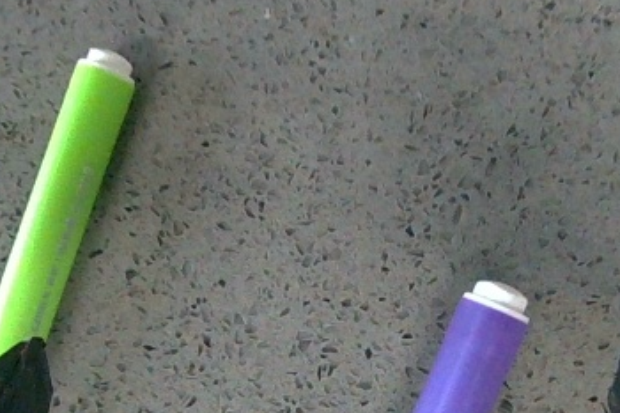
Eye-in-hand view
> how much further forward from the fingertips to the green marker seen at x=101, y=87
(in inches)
3.4 in
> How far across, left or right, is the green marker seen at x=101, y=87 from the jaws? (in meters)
left by 0.047 m
